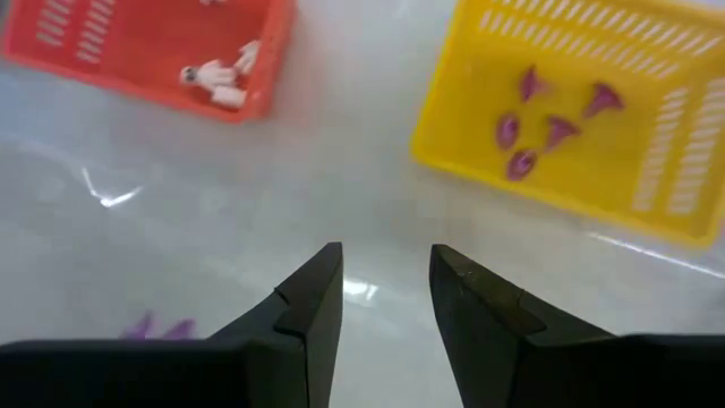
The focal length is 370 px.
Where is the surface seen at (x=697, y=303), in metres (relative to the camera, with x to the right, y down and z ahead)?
(0.210, 0.063, 0.229)

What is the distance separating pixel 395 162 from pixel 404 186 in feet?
0.055

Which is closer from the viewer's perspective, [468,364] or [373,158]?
[468,364]

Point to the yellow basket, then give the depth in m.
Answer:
(578, 113), 0.234 m

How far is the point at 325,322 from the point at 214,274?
0.206m

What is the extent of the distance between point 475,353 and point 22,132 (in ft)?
1.138

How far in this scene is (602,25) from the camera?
0.203 m

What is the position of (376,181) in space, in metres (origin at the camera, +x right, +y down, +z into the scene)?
(0.010, -0.014, 0.248)

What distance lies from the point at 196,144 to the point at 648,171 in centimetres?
29.2

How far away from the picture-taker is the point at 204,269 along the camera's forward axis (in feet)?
0.840

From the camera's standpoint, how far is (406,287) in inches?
9.62

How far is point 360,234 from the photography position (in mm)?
248

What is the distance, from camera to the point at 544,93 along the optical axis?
0.236 metres

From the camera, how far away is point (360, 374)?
0.245 meters

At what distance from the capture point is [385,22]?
249 millimetres

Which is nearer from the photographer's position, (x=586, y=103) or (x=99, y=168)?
(x=586, y=103)

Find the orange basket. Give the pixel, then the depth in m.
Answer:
(148, 51), 0.260 m

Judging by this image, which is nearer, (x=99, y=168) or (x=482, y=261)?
(x=482, y=261)

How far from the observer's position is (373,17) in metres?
0.250
